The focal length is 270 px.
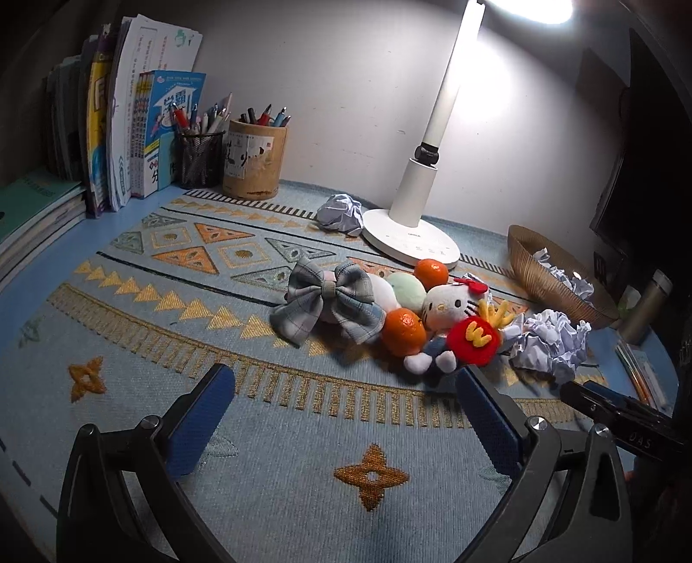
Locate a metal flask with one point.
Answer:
(647,308)

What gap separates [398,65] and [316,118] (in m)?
0.170

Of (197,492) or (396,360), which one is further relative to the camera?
(396,360)

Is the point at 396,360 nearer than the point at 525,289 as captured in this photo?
Yes

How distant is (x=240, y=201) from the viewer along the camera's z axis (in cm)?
37.2

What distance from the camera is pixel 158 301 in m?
0.186

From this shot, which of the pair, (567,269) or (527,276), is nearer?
(527,276)

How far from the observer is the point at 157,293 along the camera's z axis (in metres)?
0.193

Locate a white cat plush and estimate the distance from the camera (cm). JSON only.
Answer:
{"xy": [446, 305], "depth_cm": 19.6}

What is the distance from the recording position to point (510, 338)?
0.611 feet

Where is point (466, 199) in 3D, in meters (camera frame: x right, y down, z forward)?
(0.231, -0.166, 0.437)

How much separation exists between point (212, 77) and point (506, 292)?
62.5 centimetres

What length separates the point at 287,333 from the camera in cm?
19.3

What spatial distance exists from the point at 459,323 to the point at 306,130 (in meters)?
0.392

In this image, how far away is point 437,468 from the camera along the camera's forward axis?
13.5cm

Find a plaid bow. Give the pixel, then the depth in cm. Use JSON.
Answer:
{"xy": [329, 303], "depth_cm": 19.7}

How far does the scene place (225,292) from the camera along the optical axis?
0.712 feet

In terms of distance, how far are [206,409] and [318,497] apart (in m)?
0.084

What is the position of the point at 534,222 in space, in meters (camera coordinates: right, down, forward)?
(0.400, -0.139, 0.438)

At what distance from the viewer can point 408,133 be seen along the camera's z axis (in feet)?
1.253
